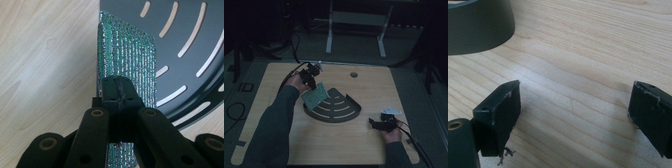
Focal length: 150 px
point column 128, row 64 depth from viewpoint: 14.5 cm
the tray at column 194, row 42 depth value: 23.0 cm
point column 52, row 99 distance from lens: 22.4 cm
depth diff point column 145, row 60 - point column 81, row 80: -6.1 cm
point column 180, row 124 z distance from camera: 20.6 cm
